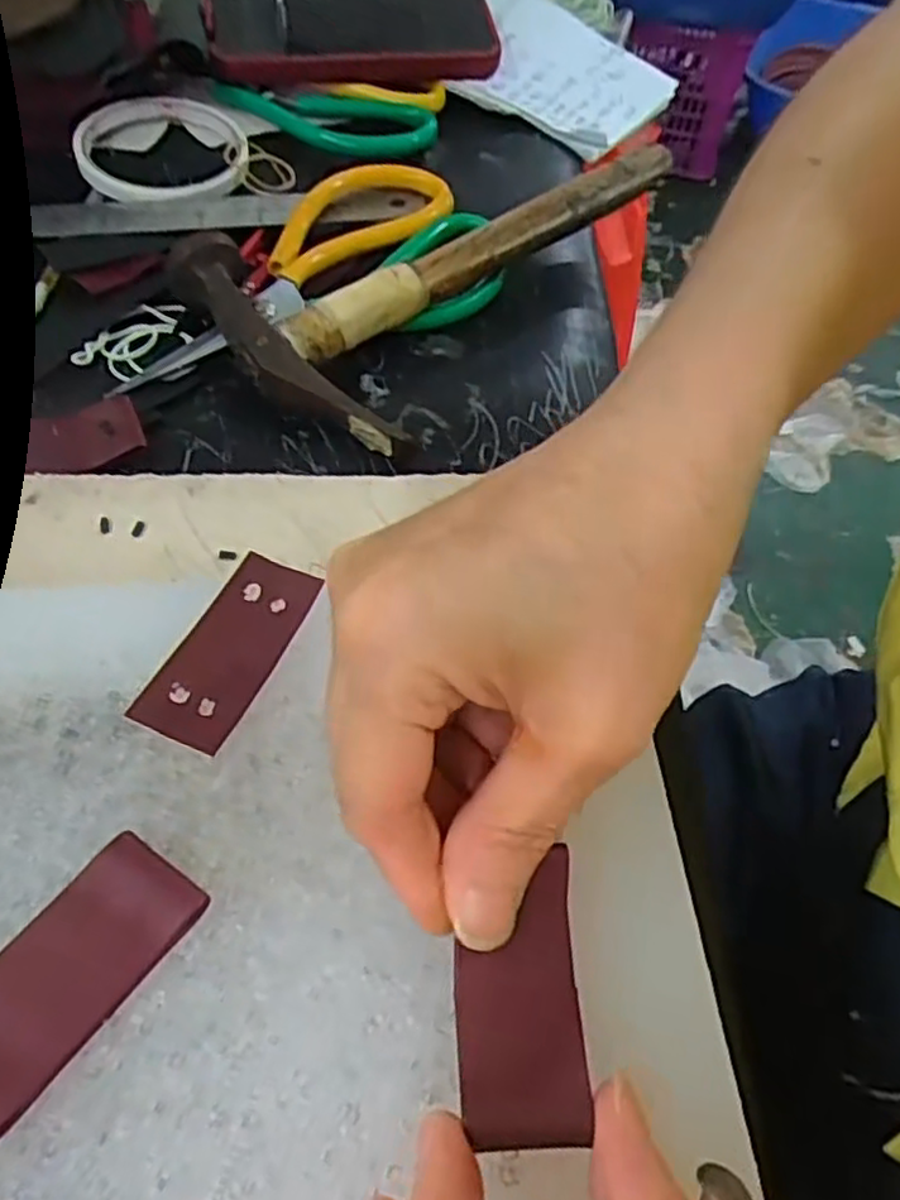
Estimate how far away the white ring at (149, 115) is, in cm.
42.7
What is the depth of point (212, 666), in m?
0.227
